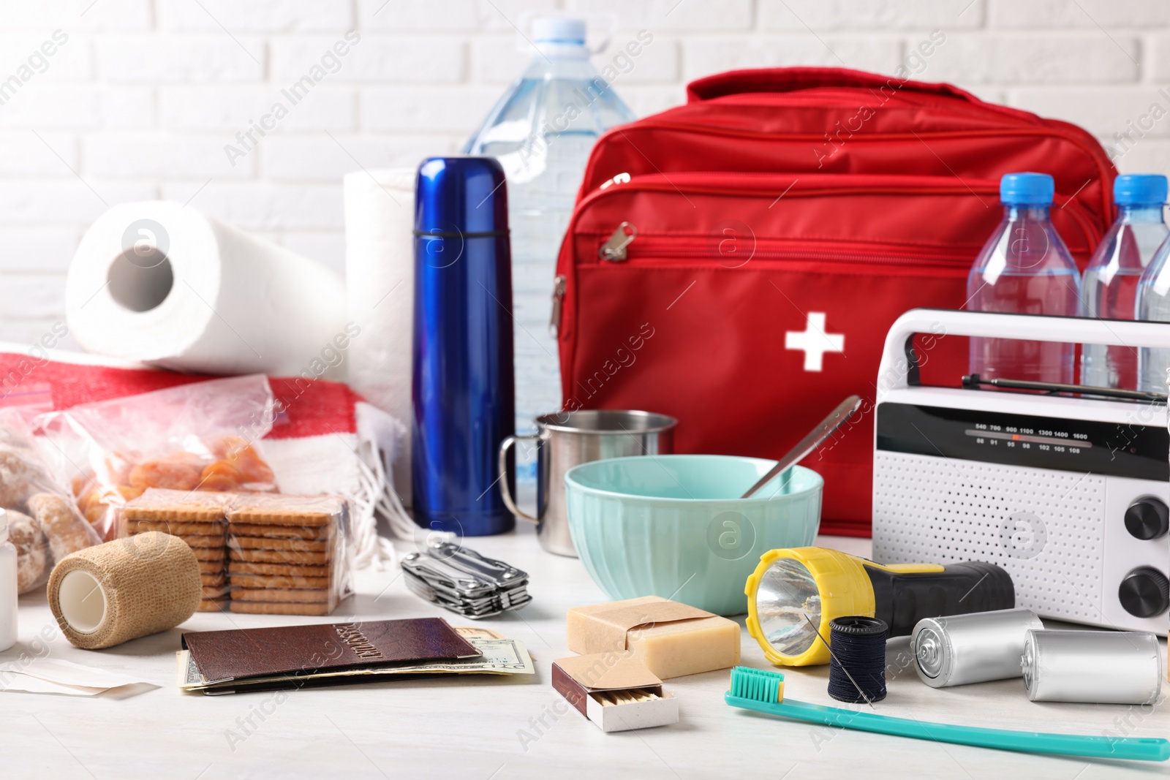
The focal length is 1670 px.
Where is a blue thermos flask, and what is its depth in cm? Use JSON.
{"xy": [460, 346], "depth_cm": 104.4}
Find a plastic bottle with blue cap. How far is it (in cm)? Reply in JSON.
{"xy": [544, 186], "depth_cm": 125.9}
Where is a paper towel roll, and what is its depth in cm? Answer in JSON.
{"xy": [383, 294], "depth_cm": 110.9}
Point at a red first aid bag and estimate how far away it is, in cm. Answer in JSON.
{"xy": [793, 255], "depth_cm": 103.1}
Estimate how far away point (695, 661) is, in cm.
82.7
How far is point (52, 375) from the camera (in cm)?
108.5
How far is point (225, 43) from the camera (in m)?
1.46
